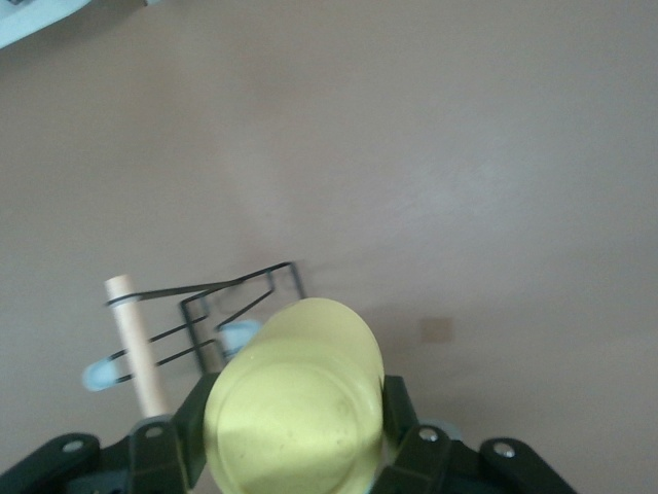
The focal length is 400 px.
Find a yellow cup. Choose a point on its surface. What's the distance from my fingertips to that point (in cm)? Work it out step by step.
Where the fingertips would meet: at (305, 393), depth: about 16.4 cm
Yellow cup: at (293, 417), depth: about 12.6 cm
Forward = object depth - fingertip depth = 12.6 - 16.4 = -3.8 cm
Right of the fingertips: about -0.1 cm
Down from the fingertips: about -0.6 cm
Distance = sqrt(forward^2 + right^2 + down^2) = sqrt((-3.8)^2 + (-0.1)^2 + (-0.6)^2) = 3.8 cm
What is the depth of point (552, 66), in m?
0.360
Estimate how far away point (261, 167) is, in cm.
41.3
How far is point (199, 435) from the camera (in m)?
0.126
